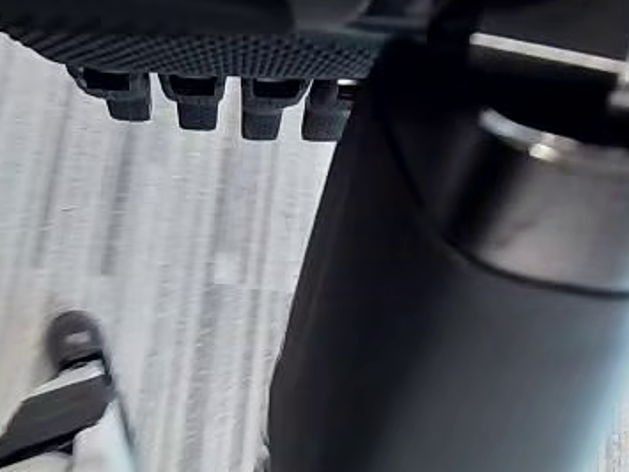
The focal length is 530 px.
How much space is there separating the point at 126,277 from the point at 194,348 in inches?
4.60

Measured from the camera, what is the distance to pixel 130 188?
0.591m

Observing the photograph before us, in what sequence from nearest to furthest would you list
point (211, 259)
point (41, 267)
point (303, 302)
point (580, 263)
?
1. point (580, 263)
2. point (303, 302)
3. point (41, 267)
4. point (211, 259)

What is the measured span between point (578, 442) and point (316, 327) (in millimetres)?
25

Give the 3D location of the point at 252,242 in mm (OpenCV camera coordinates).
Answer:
(-79, 7, 663)

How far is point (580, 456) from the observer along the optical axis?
0.050 meters

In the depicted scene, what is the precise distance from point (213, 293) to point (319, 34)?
0.601 m

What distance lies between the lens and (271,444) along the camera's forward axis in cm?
7.0

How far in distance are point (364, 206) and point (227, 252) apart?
604mm

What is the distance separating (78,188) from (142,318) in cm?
16.5

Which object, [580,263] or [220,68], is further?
[220,68]

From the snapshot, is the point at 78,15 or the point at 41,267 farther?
the point at 41,267

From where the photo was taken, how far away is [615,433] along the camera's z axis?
96.8 centimetres

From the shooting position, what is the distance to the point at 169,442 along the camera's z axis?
604 mm

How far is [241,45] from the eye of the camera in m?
0.058

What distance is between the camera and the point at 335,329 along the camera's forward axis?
56mm

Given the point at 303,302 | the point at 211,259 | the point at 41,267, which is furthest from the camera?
the point at 211,259

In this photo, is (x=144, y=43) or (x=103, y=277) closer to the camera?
(x=144, y=43)

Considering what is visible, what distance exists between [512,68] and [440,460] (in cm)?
3.5

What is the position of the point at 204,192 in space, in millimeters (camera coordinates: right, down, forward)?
(-136, -54, 635)

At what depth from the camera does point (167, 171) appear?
24.12 inches

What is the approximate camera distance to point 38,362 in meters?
0.542

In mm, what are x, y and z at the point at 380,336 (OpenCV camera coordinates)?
(6, 9, 52)
